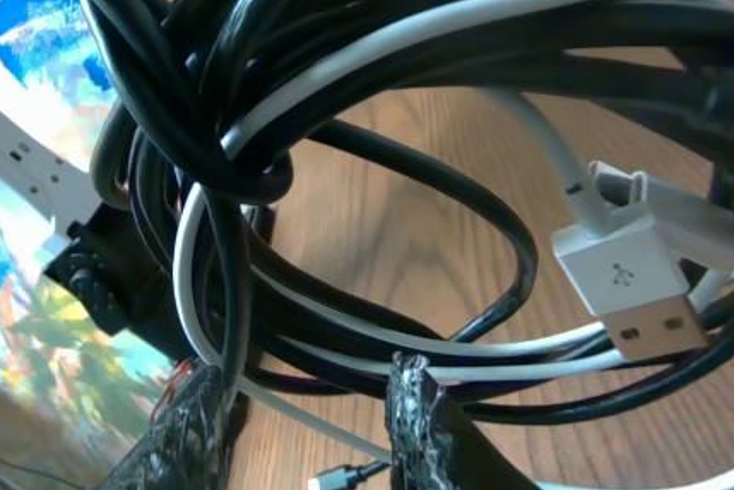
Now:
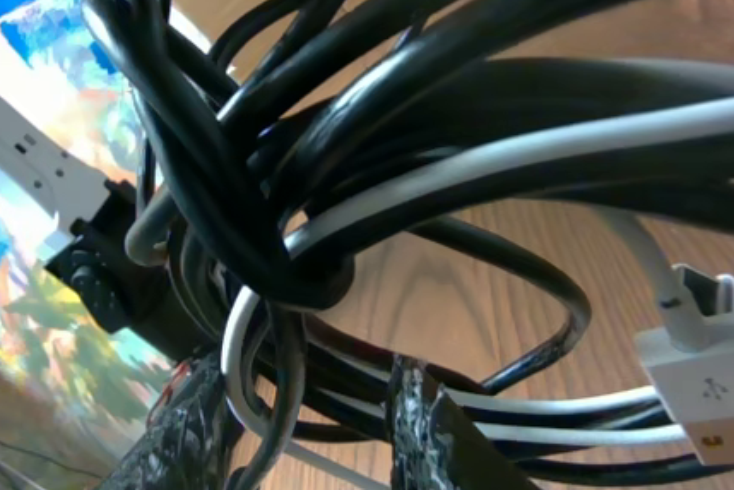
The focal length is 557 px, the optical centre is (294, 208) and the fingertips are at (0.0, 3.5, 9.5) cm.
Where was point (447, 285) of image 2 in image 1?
[435, 267]
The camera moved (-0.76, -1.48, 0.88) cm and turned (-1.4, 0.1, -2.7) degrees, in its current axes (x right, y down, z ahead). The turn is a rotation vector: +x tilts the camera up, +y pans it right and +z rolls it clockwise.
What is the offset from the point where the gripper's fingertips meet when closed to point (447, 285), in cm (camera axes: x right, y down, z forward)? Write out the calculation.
Same point in image 1: (435, 267)
Lens distortion: small
Corrected for the turn = (435, 267) rotated by (1.4, -0.1, 2.7) degrees = (431, 260)
Disparity in y = 260 − 285 = -25 px
Pixels from centre = 260 − 208 = 52 px
Depth = (focal length × move down − pixels from centre × move ahead) ÷ disparity = (557 × (-1.48) − 52 × 0.88) ÷ (-25) = (-824.36 − 45.76) ÷ (-25) = -870.12 ÷ (-25) = 34.8 cm
Right of the camera = (x − centre x) × depth ÷ focal length = (447 − 294) × 34.8 ÷ 557 = 9.6 cm
Down from the camera = (y − centre y) × depth ÷ focal length = (285 − 208) × 34.8 ÷ 557 = 4.8 cm
From the fingertips = (right, down, depth) − fingertips = (9.6, 4.8, 34.8) − (0.0, 3.5, 9.5) = (9.6, 1.3, 25.3) cm
Between the fingers? no
